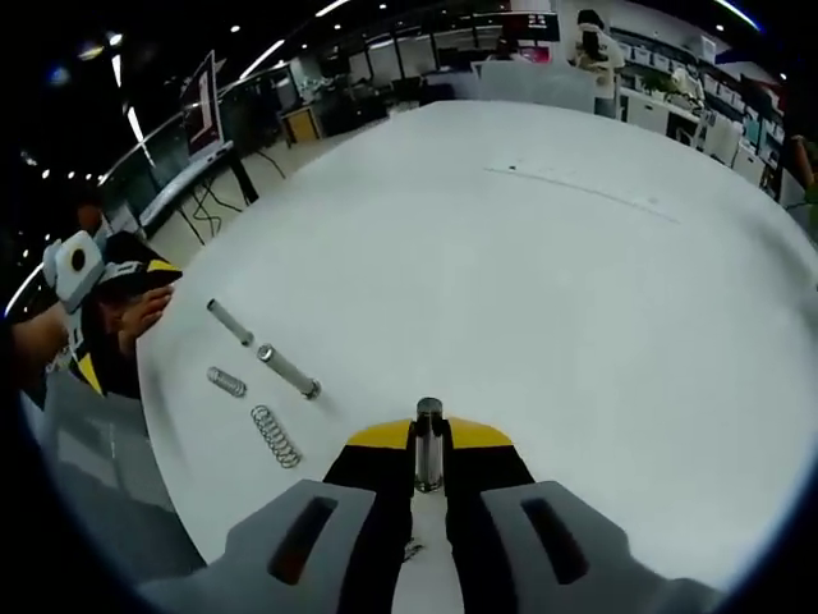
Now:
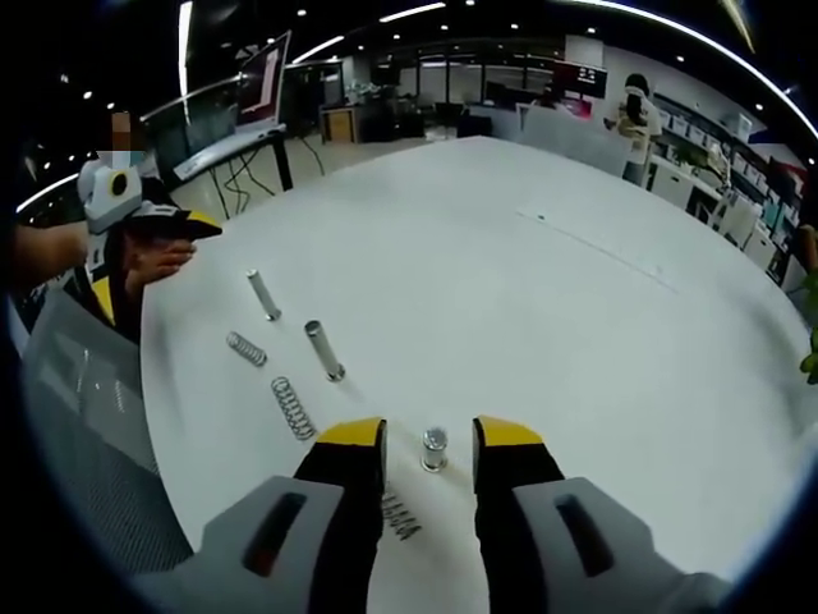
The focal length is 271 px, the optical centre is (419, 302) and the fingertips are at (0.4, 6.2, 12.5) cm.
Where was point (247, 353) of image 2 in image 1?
[228, 386]
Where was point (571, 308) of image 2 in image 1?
[564, 261]
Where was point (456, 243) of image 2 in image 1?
[424, 215]
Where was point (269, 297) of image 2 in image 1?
[236, 323]
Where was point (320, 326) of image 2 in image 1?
[273, 350]
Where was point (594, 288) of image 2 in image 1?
[586, 232]
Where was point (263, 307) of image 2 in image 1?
[235, 334]
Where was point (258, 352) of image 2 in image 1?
[238, 383]
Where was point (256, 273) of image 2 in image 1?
[213, 303]
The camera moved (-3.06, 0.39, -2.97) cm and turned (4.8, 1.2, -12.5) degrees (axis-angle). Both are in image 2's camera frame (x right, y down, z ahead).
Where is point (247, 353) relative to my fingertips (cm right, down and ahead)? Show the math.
Match in image 1: (228, 386)
Lens distortion: too large to triangulate
Estimated depth ≈ 21.0 cm
Right of the camera ≈ -15.8 cm
Down from the camera ≈ 4.7 cm
Offset = (right, down, depth) − fingertips = (-15.8, 4.7, 21.0) − (0.4, 6.2, 12.5) = (-16.2, -1.5, 8.5) cm
If I closed now, would that point be between the fingertips? no
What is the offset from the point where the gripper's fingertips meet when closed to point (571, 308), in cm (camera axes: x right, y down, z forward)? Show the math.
Match in image 1: (564, 261)
Lens distortion: too large to triangulate
Estimated depth ≈ 24.9 cm
Right of the camera ≈ 15.8 cm
Down from the camera ≈ 0.7 cm
Offset = (right, down, depth) − fingertips = (15.8, 0.7, 24.9) − (0.4, 6.2, 12.5) = (15.4, -5.5, 12.4) cm
If I closed now, would that point be between the fingertips? no
